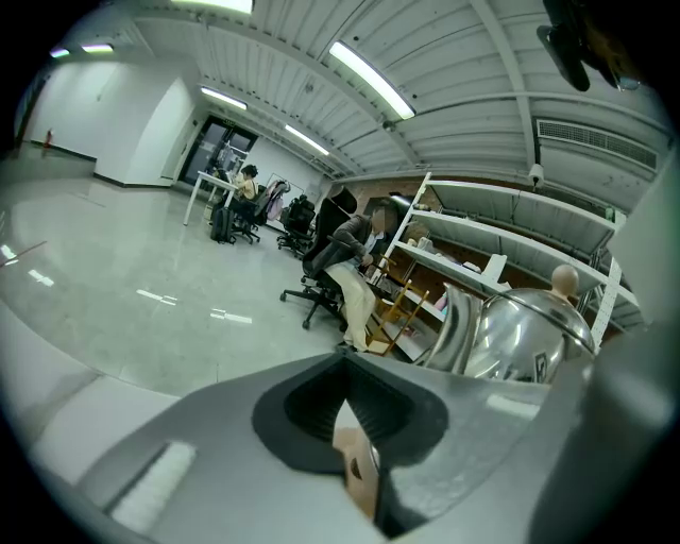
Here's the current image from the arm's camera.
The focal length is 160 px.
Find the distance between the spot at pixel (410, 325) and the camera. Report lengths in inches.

about 69.2 in

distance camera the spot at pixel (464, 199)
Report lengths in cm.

about 142.9 cm

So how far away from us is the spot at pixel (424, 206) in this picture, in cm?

about 153.9 cm

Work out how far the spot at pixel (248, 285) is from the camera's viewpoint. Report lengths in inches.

about 51.1 in

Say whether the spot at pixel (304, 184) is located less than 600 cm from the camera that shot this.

yes

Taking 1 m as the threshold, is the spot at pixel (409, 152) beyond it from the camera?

yes

